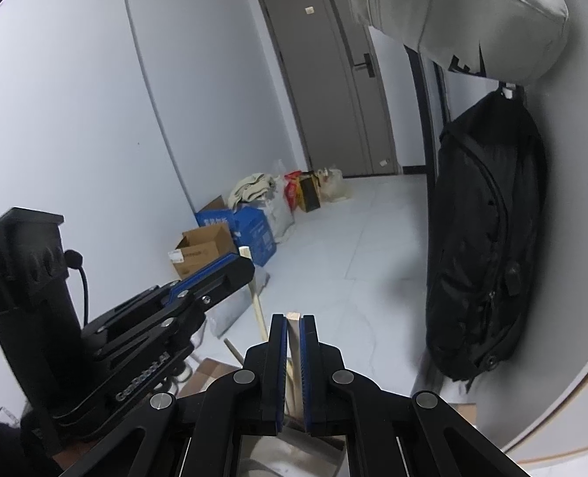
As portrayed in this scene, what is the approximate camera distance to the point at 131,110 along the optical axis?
984 millimetres

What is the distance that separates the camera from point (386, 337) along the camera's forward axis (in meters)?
0.86

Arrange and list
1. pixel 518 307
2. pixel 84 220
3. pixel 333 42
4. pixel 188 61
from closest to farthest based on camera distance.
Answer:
pixel 518 307 < pixel 84 220 < pixel 188 61 < pixel 333 42

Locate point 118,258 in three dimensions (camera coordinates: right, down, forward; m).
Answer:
(-0.733, 0.075, 0.958)

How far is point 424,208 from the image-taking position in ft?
5.21

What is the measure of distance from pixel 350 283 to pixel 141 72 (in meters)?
1.45

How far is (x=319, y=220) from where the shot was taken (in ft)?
5.95

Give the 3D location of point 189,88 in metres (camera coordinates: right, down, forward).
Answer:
(-0.600, -0.878, 1.308)

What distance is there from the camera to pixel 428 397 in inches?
2.33

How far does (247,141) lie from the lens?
183.2 centimetres

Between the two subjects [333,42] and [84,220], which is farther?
[333,42]

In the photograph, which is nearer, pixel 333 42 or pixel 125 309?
pixel 125 309

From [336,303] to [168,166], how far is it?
1028mm

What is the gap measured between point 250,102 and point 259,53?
602 millimetres

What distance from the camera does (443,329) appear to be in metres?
0.36

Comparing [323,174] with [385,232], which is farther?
[323,174]

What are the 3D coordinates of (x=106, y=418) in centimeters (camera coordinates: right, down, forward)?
(-7.8, 7.3, 7.2)

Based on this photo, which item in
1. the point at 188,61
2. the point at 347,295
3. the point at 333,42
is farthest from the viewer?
the point at 333,42

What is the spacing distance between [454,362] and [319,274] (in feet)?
3.11

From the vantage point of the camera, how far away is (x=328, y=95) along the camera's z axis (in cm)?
213.2

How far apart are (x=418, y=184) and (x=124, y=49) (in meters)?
2.16

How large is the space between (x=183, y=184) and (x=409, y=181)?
5.648ft

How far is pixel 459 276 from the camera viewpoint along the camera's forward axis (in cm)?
29.6
